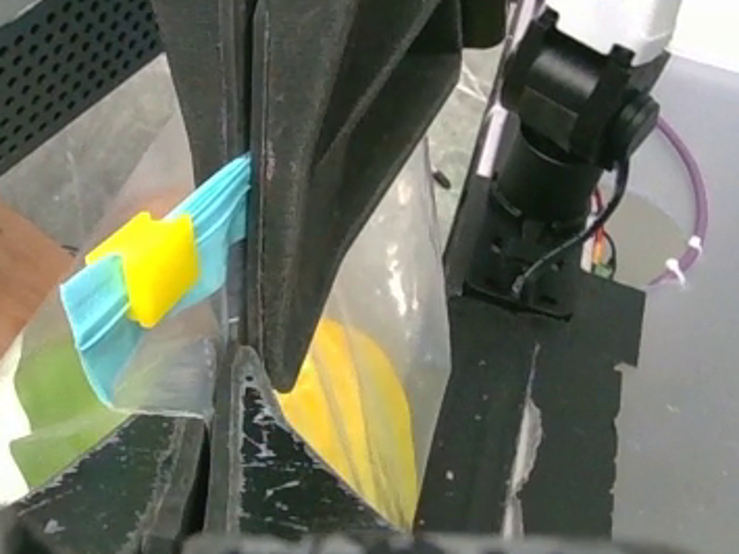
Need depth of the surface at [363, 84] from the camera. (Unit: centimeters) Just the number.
15.5

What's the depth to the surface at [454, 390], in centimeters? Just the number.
52.6

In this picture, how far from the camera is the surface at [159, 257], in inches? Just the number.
4.4

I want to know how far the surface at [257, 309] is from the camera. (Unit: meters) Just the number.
0.148

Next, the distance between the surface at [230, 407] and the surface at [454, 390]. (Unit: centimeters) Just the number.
42.4

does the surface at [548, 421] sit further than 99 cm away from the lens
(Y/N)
N

